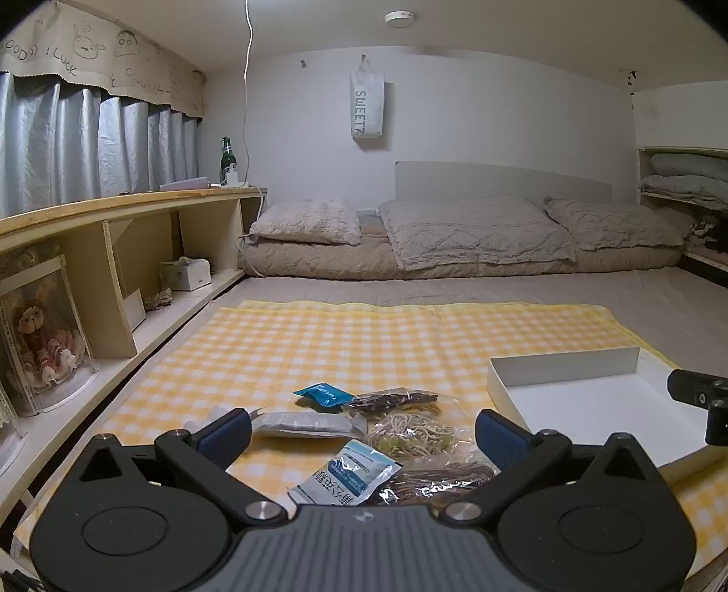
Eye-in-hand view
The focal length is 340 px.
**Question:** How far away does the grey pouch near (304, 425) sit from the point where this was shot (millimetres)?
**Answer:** Close to 362 millimetres.

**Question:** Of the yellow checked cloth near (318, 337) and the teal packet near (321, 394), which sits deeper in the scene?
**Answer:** The yellow checked cloth is more distant.

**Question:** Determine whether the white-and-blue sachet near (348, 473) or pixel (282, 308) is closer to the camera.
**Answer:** Looks like the white-and-blue sachet near (348, 473).

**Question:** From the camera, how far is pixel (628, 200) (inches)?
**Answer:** It's 52.0 inches away.

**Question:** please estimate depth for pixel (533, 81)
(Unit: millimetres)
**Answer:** Maybe 1113 millimetres.

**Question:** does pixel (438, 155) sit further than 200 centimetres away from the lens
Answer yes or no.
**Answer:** no

